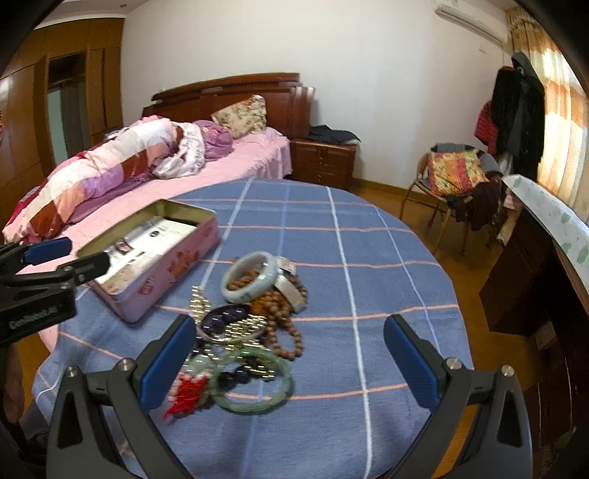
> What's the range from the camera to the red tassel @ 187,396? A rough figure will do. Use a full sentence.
In this image, the depth of the red tassel @ 187,396 is roughly 0.14 m.
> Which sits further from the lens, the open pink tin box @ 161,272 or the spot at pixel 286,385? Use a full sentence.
Out of the spot at pixel 286,385 and the open pink tin box @ 161,272, the one further from the camera is the open pink tin box @ 161,272.
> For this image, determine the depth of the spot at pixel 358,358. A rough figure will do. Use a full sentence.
From the lens, the spot at pixel 358,358 is about 0.19 m away.
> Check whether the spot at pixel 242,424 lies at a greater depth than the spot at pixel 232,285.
nope
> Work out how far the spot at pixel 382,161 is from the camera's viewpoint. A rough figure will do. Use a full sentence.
The scene depth at the spot at pixel 382,161 is 1.89 m.
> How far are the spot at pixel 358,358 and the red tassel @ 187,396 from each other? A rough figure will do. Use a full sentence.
The spot at pixel 358,358 and the red tassel @ 187,396 are 0.16 m apart.
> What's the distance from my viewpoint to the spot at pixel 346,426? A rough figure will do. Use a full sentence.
In camera coordinates, the spot at pixel 346,426 has a depth of 0.13 m.
